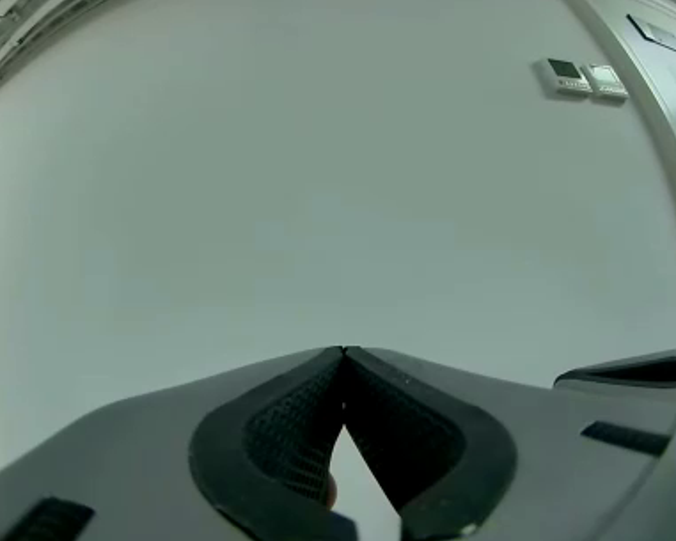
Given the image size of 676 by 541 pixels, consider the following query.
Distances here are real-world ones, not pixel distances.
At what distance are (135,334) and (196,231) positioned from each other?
7.19 inches

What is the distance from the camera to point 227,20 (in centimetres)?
44.8

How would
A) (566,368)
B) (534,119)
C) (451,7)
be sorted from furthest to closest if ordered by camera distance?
1. (451,7)
2. (534,119)
3. (566,368)

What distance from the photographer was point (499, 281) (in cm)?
31.0

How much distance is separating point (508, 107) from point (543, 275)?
27.5cm

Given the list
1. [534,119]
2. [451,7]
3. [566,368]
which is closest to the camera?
[566,368]

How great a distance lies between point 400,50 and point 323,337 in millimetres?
496

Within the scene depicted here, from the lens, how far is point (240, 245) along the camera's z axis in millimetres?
352

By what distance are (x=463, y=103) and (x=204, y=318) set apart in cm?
50.1

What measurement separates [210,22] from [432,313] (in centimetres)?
80.6

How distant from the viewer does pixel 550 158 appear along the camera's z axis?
1.057ft

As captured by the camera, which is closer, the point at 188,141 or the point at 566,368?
the point at 566,368

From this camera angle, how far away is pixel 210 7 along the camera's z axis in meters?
0.47

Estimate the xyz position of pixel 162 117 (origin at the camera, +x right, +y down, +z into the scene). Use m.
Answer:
(-0.347, -0.284, 0.412)

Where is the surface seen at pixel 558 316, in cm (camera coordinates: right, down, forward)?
(28.4, 7.1, 29.7)

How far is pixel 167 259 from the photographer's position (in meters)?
0.36

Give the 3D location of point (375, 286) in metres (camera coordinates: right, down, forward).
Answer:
(0.045, 0.020, 0.325)

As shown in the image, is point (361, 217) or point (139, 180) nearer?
point (361, 217)

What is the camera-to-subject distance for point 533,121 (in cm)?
33.3

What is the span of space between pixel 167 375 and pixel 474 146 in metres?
0.55

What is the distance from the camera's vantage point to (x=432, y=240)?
0.33 meters

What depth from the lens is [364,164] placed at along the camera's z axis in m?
0.35
